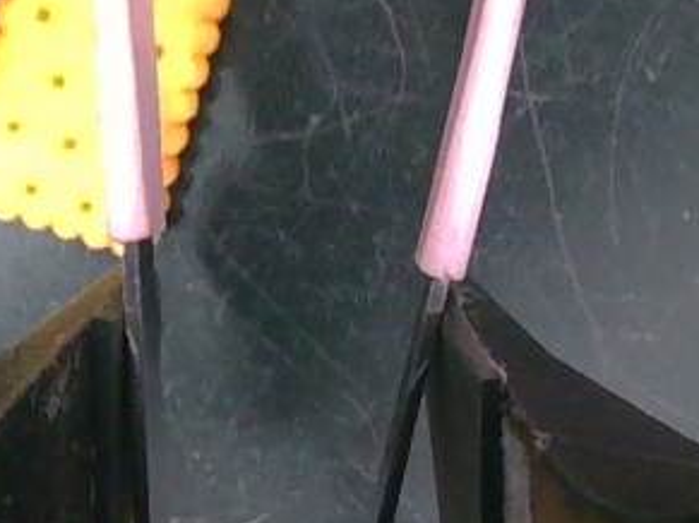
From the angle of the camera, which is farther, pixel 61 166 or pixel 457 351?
pixel 61 166

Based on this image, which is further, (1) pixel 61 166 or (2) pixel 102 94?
(1) pixel 61 166

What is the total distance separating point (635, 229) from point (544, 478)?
0.330ft

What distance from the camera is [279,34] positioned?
0.16 m

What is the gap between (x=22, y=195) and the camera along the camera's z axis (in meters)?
0.16

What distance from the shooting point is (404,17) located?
0.517 ft

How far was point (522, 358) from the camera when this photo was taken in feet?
0.35

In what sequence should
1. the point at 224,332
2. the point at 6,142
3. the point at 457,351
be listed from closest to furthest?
the point at 457,351, the point at 6,142, the point at 224,332

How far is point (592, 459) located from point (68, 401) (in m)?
0.05

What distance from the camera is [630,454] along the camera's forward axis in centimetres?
8.2

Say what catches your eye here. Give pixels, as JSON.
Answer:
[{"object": "ridged orange square", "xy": [78, 85]}]

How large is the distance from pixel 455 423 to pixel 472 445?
0.053 feet

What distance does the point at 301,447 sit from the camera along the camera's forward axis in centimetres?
18.4

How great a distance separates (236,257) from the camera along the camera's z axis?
17.1cm

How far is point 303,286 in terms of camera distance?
173 mm

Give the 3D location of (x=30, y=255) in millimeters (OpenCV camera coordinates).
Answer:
(-52, -1, 171)

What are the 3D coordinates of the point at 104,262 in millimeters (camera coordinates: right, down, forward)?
(-40, 0, 171)

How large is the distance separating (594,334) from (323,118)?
0.191 ft
